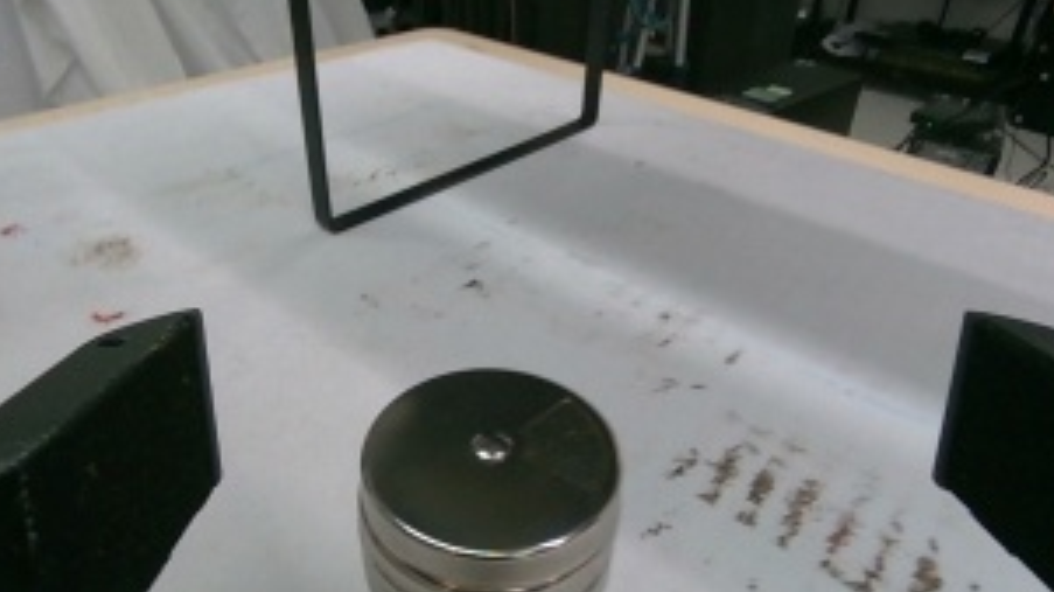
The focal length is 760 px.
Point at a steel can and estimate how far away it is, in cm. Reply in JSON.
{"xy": [491, 453], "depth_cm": 11.6}
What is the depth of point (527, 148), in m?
0.423
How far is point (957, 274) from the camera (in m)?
0.323
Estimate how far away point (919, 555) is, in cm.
19.8
